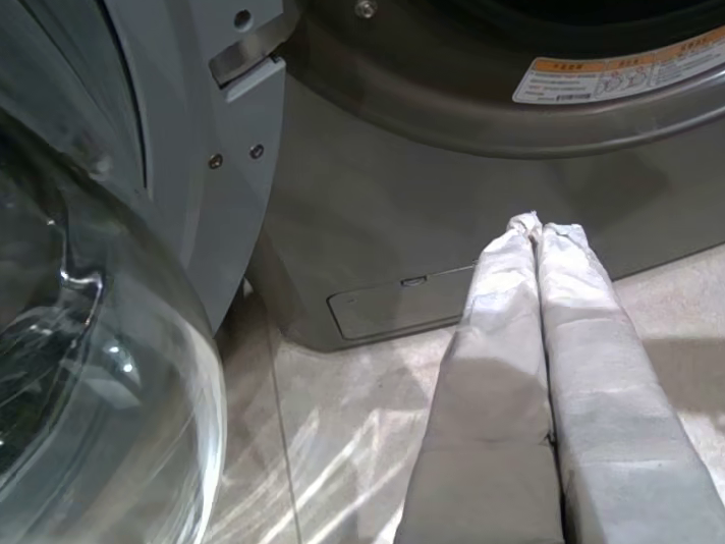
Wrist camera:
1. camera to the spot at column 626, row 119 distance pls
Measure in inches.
~18.8 in
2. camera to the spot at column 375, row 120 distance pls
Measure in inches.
~16.7 in
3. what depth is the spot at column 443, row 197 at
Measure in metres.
~0.518 m
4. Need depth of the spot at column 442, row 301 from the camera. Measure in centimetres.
~69.5 cm
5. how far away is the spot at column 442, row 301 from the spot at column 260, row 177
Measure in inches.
~15.4 in
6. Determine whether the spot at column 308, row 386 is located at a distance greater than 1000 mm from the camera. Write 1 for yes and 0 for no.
0
